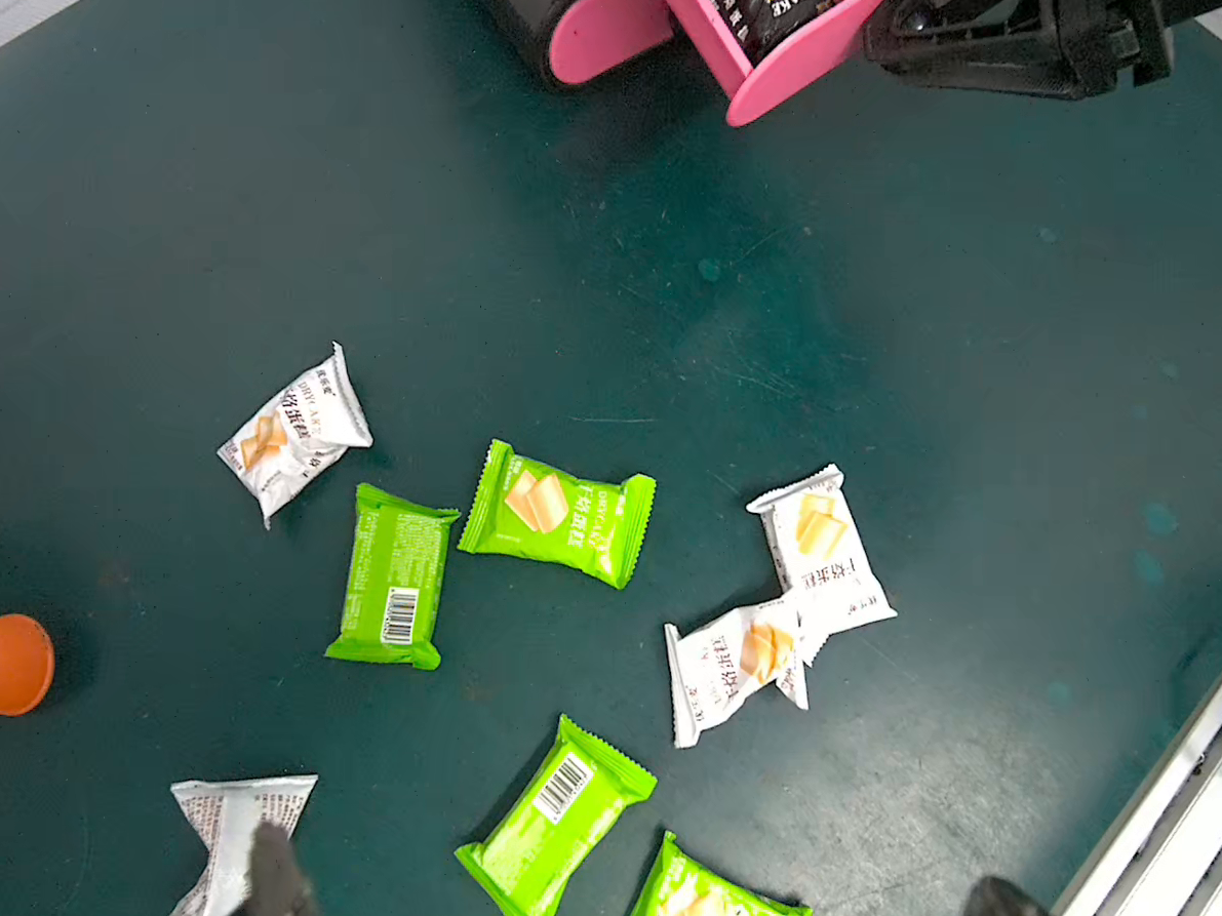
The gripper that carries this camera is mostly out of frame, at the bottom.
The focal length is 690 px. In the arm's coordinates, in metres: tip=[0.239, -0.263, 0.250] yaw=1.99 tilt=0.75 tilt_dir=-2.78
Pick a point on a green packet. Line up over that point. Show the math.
Green packet: at (589, 782)
Where the gripper would land: (616, 792)
Gap right in the image ≈ -0.012 m
Gap up in the image ≈ 0.004 m
Image right, in the arm's axes = (cos(yaw), sin(yaw)) = (cos(1.99), sin(1.99)) = (-0.407, 0.913)
Image up, in the arm's axes = (-sin(yaw), cos(yaw)) = (-0.913, -0.407)
Move = gap right * image right + gap up * image up = -0.012 * (-0.407, 0.913) + 0.004 * (-0.913, -0.407) = (0.001, -0.013) m
Target = tip + move = (0.239, -0.263) + (0.001, -0.013) = (0.240, -0.276) m
Length of the move = sqrt(0.001^2 + (-0.013)^2) = 0.013 m
Lined up before the move (within 0.02 m)? 0.013 < 0.02, so yes
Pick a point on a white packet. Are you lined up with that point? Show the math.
White packet: at (309, 423)
Where the gripper would land: (616, 792)
Gap right in the image ≈ -0.153 m
Gap up in the image ≈ 0.162 m
Image right, in the arm's axes = (cos(yaw), sin(yaw)) = (cos(1.99), sin(1.99)) = (-0.407, 0.913)
Image up, in the arm's axes = (-sin(yaw), cos(yaw)) = (-0.913, -0.407)
Move = gap right * image right + gap up * image up = -0.153 * (-0.407, 0.913) + 0.162 * (-0.913, -0.407) = (-0.086, -0.206) m
Target = tip + move = (0.239, -0.263) + (-0.086, -0.206) = (0.153, -0.469) m
Length of the move = sqrt((-0.086)^2 + (-0.206)^2) = 0.223 m
Lined up (within 0.02 m)? 0.223 >= 0.02, so no
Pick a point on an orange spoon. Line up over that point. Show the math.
Orange spoon: at (14, 649)
Where the gripper would land: (616, 792)
Gap right in the image ≈ -0.271 m
Gap up in the image ≈ 0.058 m
Image right, in the arm's axes = (cos(yaw), sin(yaw)) = (cos(1.99), sin(1.99)) = (-0.407, 0.913)
Image up, in the arm's axes = (-sin(yaw), cos(yaw)) = (-0.913, -0.407)
Move = gap right * image right + gap up * image up = -0.271 * (-0.407, 0.913) + 0.058 * (-0.913, -0.407) = (0.057, -0.271) m
Target = tip + move = (0.239, -0.263) + (0.057, -0.271) = (0.296, -0.534) m
Length of the move = sqrt(0.057^2 + (-0.271)^2) = 0.277 m
Lined up before the move (within 0.02 m)? 0.277 >= 0.02, so no
